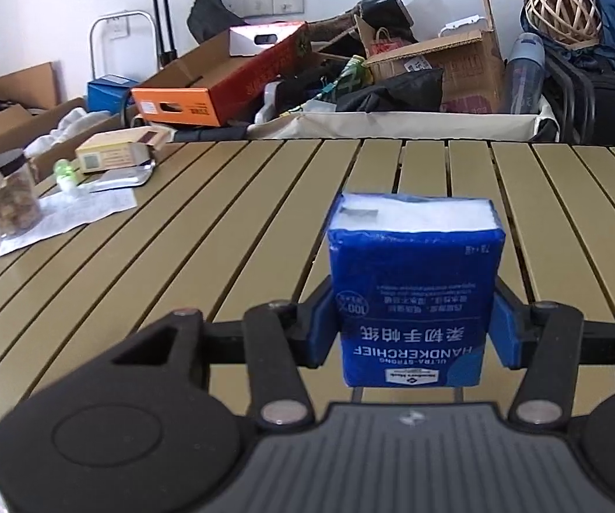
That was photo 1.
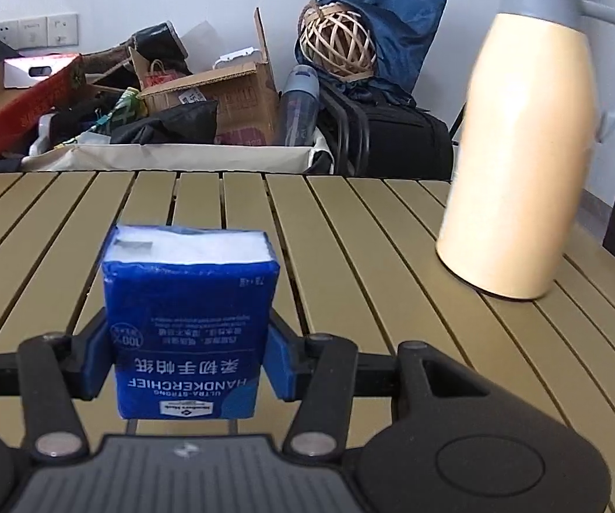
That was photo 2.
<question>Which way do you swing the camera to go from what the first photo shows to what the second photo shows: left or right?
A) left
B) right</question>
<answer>B)</answer>
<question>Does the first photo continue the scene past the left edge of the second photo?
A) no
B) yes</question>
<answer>B)</answer>
